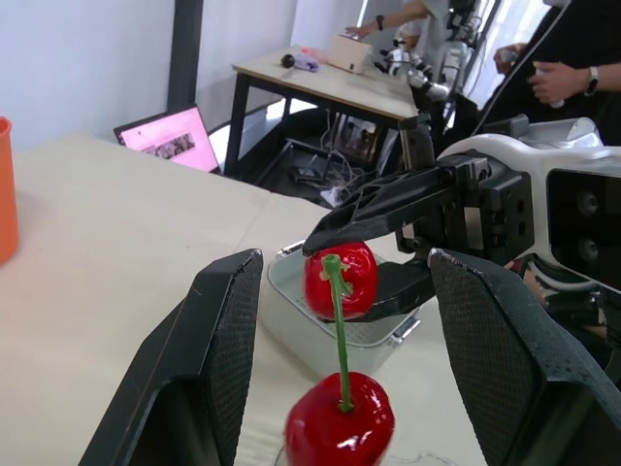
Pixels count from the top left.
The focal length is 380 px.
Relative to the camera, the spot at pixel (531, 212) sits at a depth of 0.16 m.
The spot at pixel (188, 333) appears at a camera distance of 0.06 m.
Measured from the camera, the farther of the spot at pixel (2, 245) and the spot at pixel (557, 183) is the spot at pixel (2, 245).
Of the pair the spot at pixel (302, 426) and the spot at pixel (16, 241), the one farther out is the spot at pixel (16, 241).
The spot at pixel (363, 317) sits 0.14 m from the camera.
